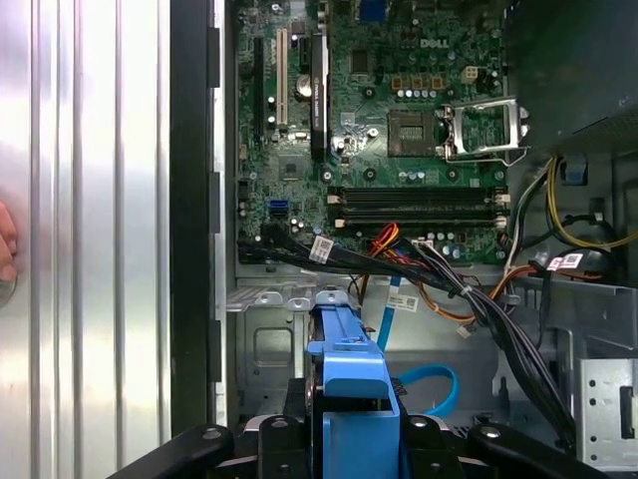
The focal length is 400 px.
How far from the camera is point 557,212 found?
37.1 centimetres

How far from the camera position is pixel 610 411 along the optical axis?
0.21 metres

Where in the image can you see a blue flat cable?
[454, 394]

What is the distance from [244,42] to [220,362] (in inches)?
11.44

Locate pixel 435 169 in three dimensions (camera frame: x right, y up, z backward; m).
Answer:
(0.108, 0.068, -0.360)

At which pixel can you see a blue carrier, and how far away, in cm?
(349, 364), 11.4 cm

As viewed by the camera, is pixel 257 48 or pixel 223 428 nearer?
pixel 223 428

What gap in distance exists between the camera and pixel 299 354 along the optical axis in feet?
1.19

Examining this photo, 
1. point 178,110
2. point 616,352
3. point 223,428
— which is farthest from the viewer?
point 616,352

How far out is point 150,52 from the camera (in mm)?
377

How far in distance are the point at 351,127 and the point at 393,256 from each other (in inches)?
5.13

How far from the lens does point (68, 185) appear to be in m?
0.37

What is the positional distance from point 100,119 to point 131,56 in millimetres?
67

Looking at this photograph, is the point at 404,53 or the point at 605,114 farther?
the point at 404,53

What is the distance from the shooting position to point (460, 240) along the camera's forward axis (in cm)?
35.3

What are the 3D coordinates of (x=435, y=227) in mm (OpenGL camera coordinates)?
(106, 15, -353)

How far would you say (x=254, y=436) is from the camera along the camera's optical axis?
0.11 metres

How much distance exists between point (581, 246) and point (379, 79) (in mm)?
226

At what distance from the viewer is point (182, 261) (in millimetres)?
198
